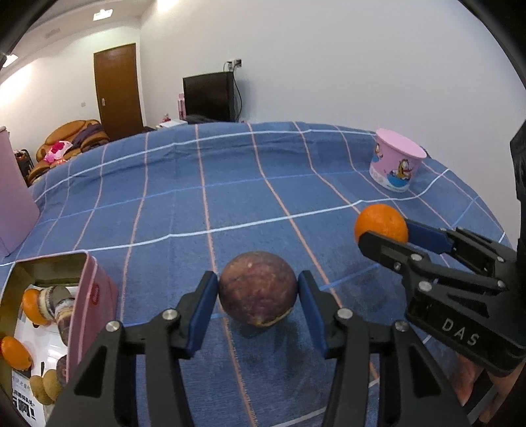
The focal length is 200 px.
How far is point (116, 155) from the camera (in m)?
0.26
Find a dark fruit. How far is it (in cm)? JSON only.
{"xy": [258, 285], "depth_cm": 10.3}
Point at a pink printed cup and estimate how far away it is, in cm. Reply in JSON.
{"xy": [397, 157], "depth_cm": 24.9}
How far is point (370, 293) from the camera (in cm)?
14.7
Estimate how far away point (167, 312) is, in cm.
7.5
